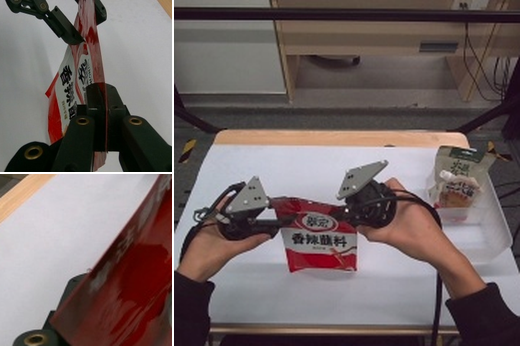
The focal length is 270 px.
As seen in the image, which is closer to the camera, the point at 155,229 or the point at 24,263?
the point at 155,229

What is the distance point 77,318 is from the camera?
0.232 feet

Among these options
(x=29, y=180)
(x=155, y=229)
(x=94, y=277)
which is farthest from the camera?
(x=29, y=180)

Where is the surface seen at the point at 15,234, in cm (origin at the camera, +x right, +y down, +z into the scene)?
(-10.3, -3.6, 41.8)

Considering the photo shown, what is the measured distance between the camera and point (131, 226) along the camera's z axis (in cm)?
8.3

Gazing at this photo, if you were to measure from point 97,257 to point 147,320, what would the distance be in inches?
9.70

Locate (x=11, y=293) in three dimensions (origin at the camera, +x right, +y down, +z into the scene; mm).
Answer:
(-90, 42, 341)

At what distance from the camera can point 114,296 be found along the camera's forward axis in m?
0.074

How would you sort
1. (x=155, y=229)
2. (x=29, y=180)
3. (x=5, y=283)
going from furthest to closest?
1. (x=29, y=180)
2. (x=5, y=283)
3. (x=155, y=229)

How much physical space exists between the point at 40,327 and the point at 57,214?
192 mm

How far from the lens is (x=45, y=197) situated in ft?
1.530

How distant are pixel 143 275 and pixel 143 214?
21 millimetres

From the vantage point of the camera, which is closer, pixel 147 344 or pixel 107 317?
pixel 107 317

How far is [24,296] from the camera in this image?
0.334m

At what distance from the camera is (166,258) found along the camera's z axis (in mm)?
98

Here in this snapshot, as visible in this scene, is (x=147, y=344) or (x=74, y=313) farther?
(x=147, y=344)

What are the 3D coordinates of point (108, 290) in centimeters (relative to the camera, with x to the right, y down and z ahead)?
(0.6, 0.8, 7.2)

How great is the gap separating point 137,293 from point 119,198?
34.0 centimetres

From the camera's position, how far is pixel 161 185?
83mm

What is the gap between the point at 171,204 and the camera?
0.089 meters

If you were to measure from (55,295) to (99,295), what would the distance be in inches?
10.07

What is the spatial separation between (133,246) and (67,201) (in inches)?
14.65

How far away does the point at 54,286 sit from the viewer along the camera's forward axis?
332 millimetres
